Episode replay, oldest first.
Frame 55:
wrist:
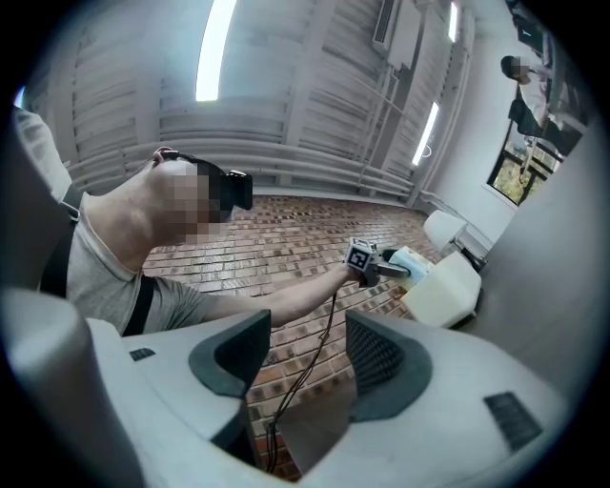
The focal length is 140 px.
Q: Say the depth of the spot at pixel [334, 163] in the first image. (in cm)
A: ~156 centimeters.
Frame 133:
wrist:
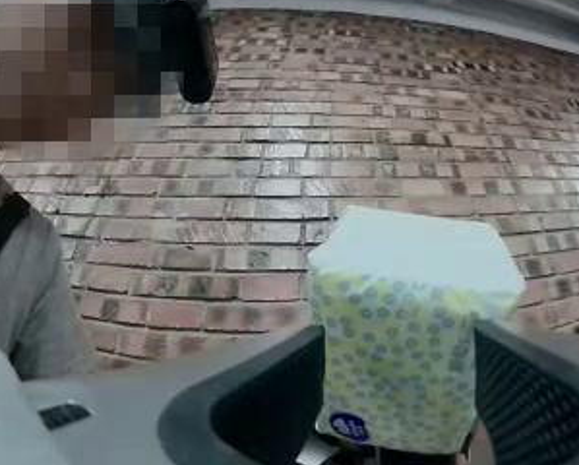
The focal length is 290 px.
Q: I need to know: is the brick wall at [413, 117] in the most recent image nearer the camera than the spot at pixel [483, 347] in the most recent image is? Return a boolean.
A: False
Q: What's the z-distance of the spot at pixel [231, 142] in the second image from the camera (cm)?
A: ~71 centimeters.
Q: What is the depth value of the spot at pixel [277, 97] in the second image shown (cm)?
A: ~77 centimeters.
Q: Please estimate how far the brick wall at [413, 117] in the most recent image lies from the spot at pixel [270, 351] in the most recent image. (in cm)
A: ~77 centimeters.
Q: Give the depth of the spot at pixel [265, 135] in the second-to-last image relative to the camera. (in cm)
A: ~129 centimeters.
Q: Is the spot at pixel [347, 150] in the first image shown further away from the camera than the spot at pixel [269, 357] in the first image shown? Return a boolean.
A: True
